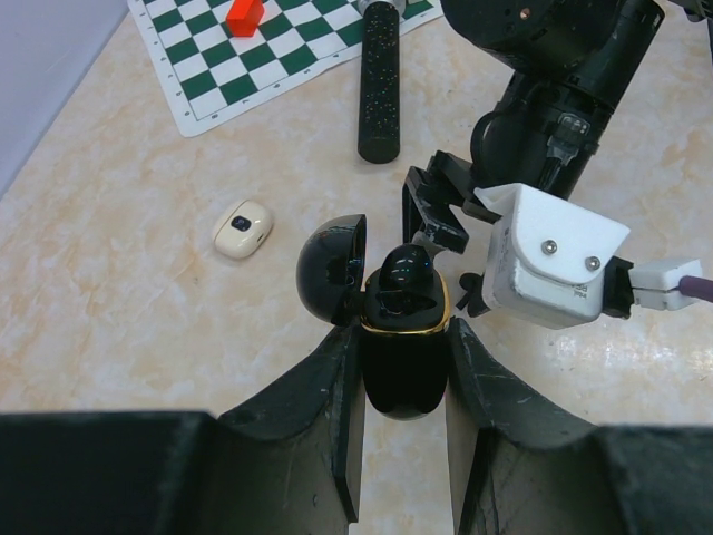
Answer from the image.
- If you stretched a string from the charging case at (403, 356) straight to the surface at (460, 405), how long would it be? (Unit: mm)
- about 21 mm
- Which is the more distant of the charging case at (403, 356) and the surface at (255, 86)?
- the surface at (255, 86)
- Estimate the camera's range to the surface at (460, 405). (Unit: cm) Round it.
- about 9 cm
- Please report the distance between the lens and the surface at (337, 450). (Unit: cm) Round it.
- about 8 cm
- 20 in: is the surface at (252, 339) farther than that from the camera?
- no
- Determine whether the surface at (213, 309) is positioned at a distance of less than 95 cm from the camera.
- yes
